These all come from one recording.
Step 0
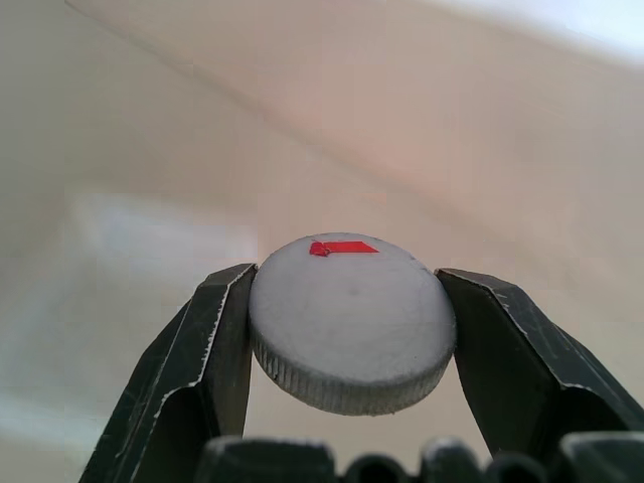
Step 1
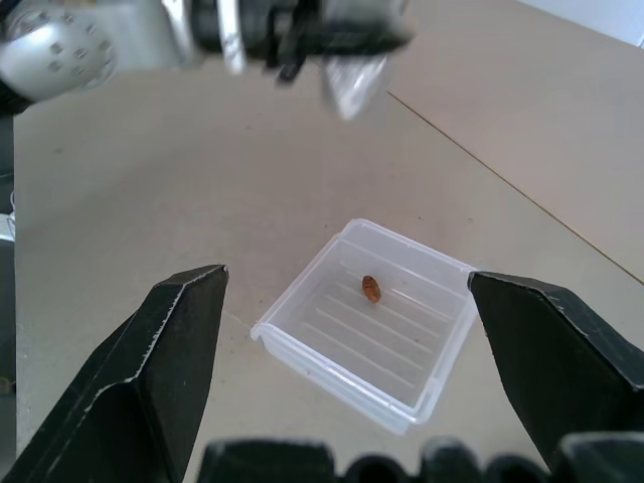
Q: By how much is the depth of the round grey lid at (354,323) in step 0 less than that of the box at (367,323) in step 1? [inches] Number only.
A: 7.3
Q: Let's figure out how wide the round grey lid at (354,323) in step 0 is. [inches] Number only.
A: 1.7
